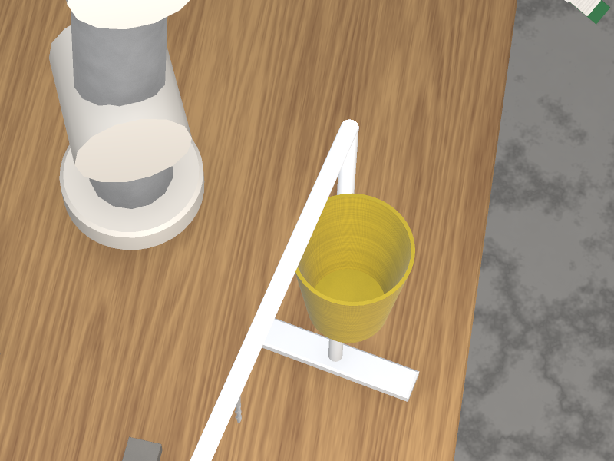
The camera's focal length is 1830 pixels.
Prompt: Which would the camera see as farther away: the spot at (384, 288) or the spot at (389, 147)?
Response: The spot at (389, 147)

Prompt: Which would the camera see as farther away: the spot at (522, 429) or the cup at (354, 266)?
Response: The spot at (522, 429)

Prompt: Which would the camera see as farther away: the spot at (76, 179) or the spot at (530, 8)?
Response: The spot at (530, 8)

